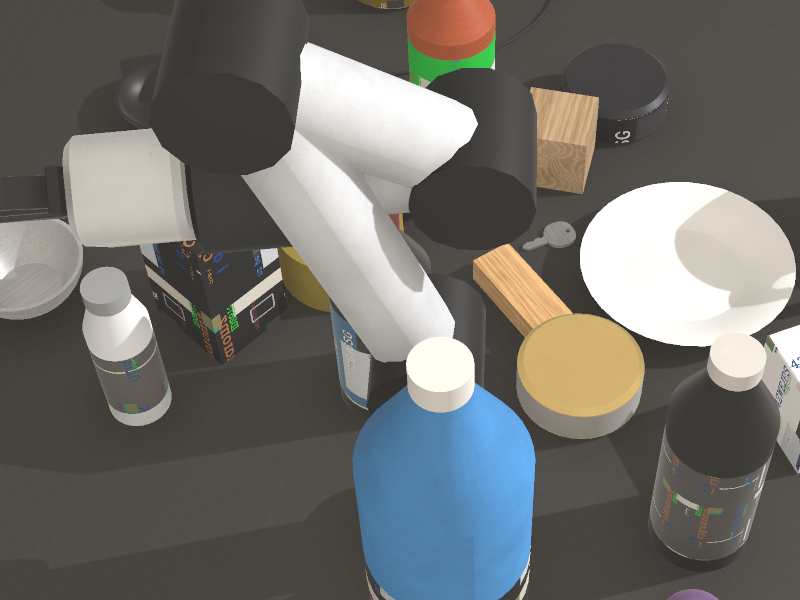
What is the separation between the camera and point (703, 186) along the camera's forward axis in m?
1.09

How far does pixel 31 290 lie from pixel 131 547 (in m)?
0.23

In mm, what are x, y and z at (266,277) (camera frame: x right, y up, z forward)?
(-92, 16, 1012)

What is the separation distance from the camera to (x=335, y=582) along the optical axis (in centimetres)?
92.5

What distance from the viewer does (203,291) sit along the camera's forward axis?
3.181 ft

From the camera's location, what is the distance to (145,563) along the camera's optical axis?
3.082ft

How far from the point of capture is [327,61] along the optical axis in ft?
2.13

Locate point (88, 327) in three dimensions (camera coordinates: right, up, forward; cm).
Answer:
(-19.9, -1.8, 93.4)

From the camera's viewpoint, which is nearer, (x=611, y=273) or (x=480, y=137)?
(x=480, y=137)

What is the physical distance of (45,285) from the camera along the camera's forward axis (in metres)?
1.08

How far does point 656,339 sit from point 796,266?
137 mm

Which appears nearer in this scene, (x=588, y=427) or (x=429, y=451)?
(x=429, y=451)

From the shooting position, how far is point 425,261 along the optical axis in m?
0.91

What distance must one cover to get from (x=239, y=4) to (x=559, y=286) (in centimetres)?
49.4

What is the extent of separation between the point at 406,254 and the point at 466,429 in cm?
11.2

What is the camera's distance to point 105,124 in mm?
1188

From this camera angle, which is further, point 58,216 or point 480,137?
point 58,216
